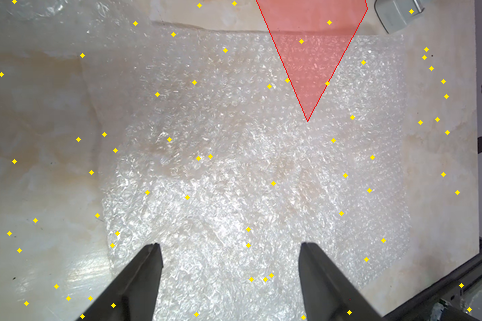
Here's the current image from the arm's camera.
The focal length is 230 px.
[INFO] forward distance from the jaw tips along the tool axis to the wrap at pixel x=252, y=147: 5.0 in
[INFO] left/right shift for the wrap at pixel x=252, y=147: right 1.0 in
